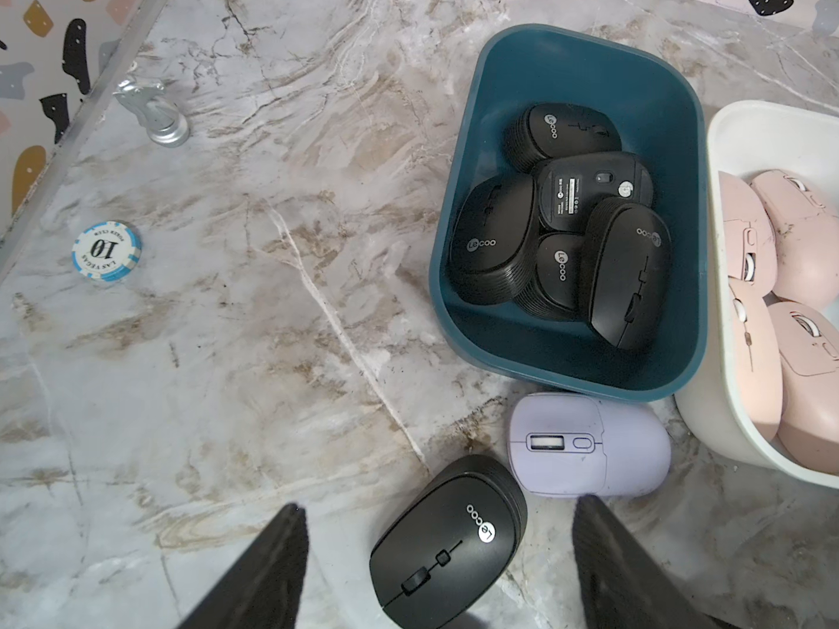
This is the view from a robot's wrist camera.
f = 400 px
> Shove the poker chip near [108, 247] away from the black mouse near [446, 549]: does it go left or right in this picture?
left
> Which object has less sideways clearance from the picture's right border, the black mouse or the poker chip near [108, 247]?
the black mouse
